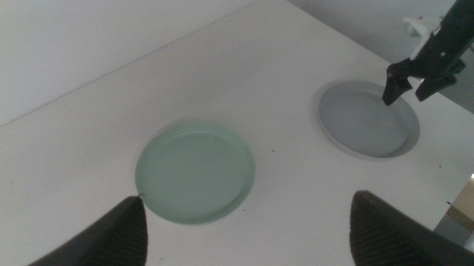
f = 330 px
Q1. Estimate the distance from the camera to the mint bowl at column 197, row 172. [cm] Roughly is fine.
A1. The mint bowl sits about 55 cm away.

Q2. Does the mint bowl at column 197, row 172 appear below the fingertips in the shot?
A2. No.

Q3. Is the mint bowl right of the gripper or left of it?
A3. That's left.

